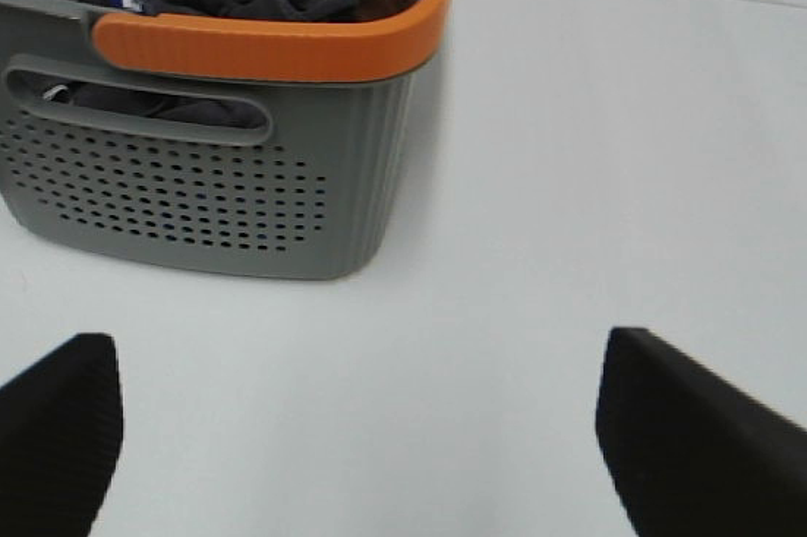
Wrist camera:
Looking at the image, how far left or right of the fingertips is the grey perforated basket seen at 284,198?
Close to 0.035 metres to the left.

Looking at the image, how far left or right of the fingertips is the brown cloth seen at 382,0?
Close to 0.022 metres to the right.

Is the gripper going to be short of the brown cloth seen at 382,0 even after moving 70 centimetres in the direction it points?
nope

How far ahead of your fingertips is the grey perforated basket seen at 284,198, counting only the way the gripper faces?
0.245 metres or so.

